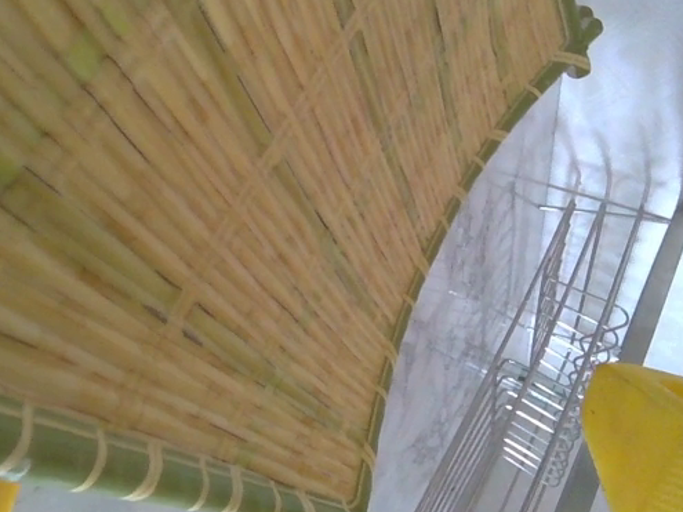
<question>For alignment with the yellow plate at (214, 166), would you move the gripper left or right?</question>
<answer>left</answer>
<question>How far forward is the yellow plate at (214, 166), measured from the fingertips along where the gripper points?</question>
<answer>roughly 0.030 m</answer>
